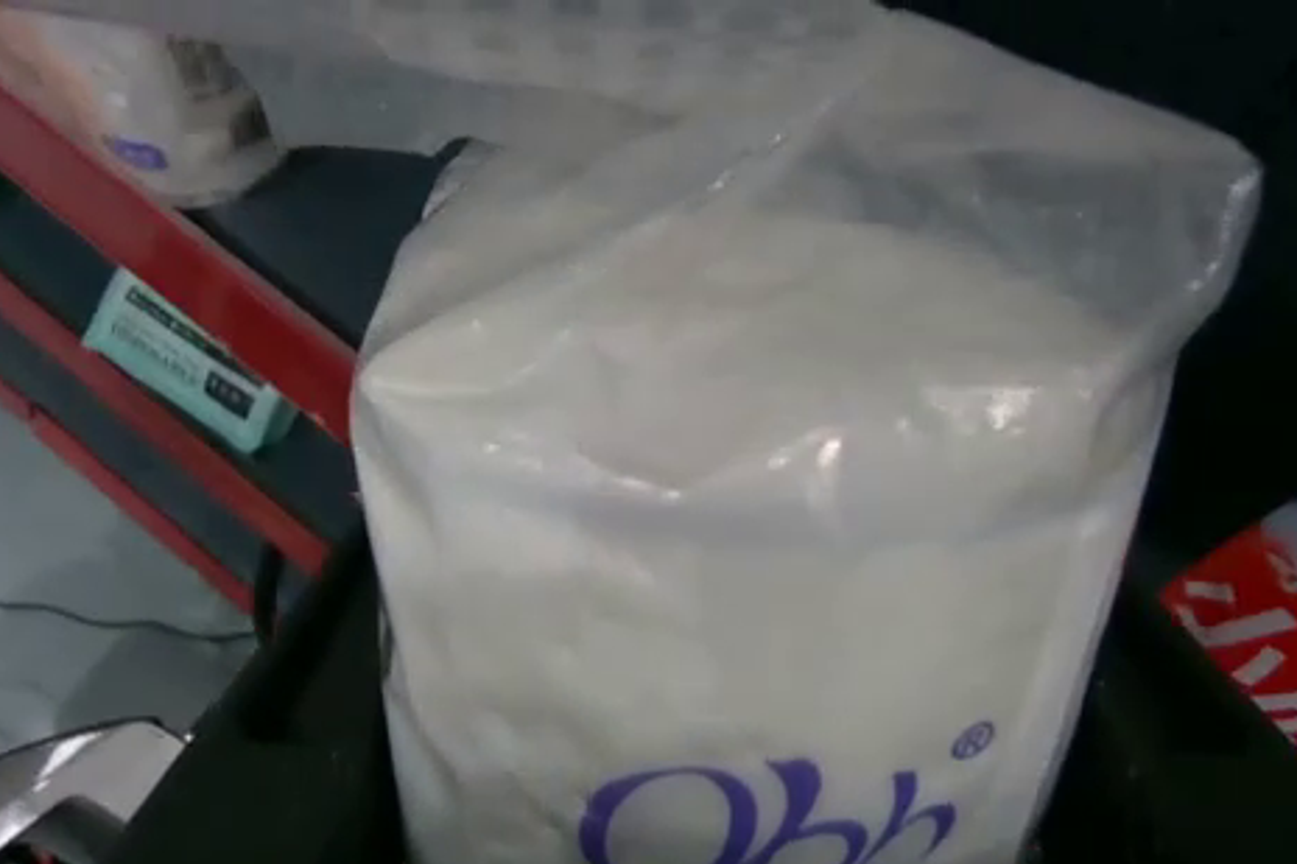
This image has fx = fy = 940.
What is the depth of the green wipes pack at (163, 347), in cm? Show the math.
True size ~ 17.5 cm
Opposite edges: (98, 303), (283, 429)
Size in the image = sqrt((283 - 98)**2 + (429 - 303)**2) = 224 px
Distance = focal length * true size / size in the image = 940 * 17.5 / 224 = 73.4 cm
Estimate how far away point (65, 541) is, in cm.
123.9
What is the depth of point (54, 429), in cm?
120.7
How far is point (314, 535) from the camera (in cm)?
73.9
